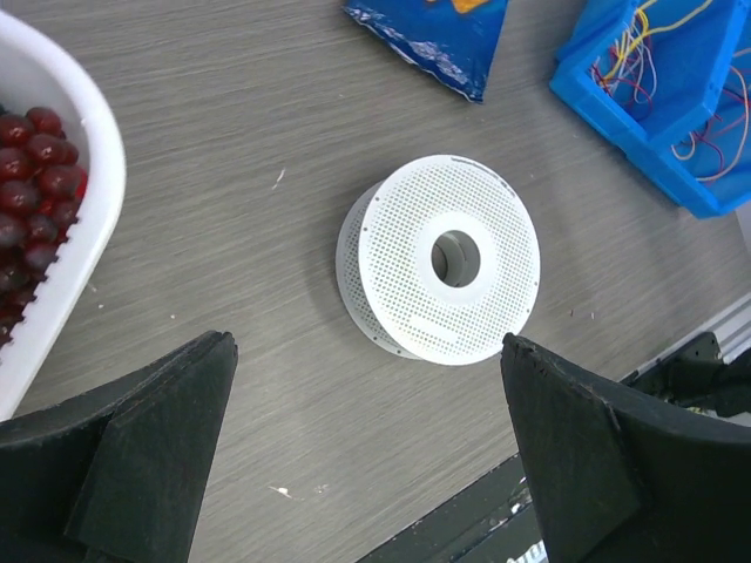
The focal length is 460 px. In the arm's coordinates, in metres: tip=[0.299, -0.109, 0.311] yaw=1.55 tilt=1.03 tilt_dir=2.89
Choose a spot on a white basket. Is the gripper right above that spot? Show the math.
White basket: at (40, 75)
Where the gripper would land: (251, 337)
Error right in the picture ≈ -0.141 m
Error up in the picture ≈ 0.153 m
Picture right, in the arm's axes = (cos(yaw), sin(yaw)) = (cos(1.55), sin(1.55)) = (0.021, 1.000)
Picture up, in the arm's axes = (-sin(yaw), cos(yaw)) = (-1.000, 0.021)
Move = error right × picture right + error up × picture up = -0.141 × (0.021, 1.000) + 0.153 × (-1.000, 0.021) = (-0.156, -0.138) m
Target = tip + move = (0.299, -0.109) + (-0.156, -0.138) = (0.143, -0.247) m
Distance to move = √((-0.156)² + (-0.138)²) = 0.208 m
Lined up (within 0.02 m)? 0.208 ≥ 0.02, so no
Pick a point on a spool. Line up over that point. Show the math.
Spool: at (473, 252)
Where the gripper would land: (251, 337)
Error right in the picture ≈ 0.203 m
Error up in the picture ≈ 0.083 m
Picture right, in the arm's axes = (cos(yaw), sin(yaw)) = (cos(1.55), sin(1.55)) = (0.021, 1.000)
Picture up, in the arm's axes = (-sin(yaw), cos(yaw)) = (-1.000, 0.021)
Move = error right × picture right + error up × picture up = 0.203 × (0.021, 1.000) + 0.083 × (-1.000, 0.021) = (-0.079, 0.205) m
Target = tip + move = (0.299, -0.109) + (-0.079, 0.205) = (0.220, 0.096) m
Distance to move = √((-0.079)² + 0.205²) = 0.220 m
Lined up before the move (within 0.02 m)? 0.220 ≥ 0.02, so no
